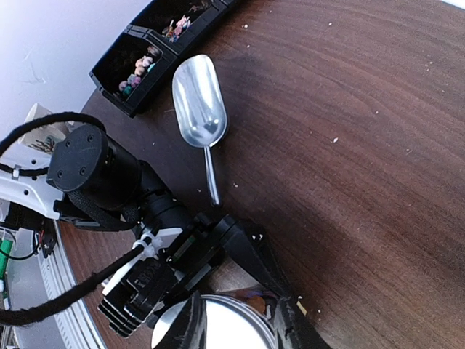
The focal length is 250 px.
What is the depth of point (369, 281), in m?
0.17
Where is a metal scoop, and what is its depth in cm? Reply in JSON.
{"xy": [200, 112], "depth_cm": 27.3}
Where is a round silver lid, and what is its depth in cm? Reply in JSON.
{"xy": [236, 326], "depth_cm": 11.6}
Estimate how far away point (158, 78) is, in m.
0.35
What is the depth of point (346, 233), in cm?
19.6
